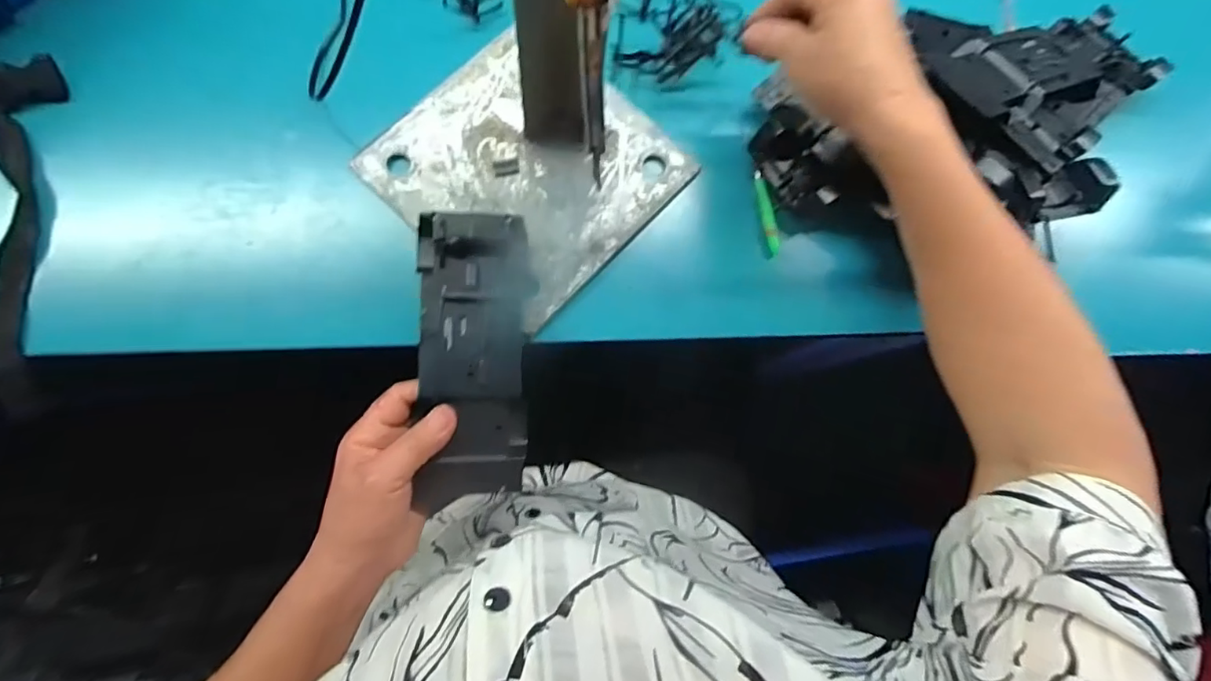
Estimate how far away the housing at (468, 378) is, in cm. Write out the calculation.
Opposite edges: (476, 213), (470, 493)
Actual size ~ 19.7 cm
Apparent size = sqrt((476 - 470)**2 + (493 - 213)**2) = 280 px
Focal length ~ 560 px
Depth = focal length * actual size / apparent size = 560 * 19.7 / 280 = 39.4 cm
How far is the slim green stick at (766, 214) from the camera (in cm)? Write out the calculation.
Opposite edges: (757, 170), (776, 254)
Actual size ~ 7.0 cm
Apparent size = sqrt((776 - 757)**2 + (254 - 170)**2) = 86 px
Depth = focal length * actual size / apparent size = 560 * 7.0 / 86 = 45.6 cm
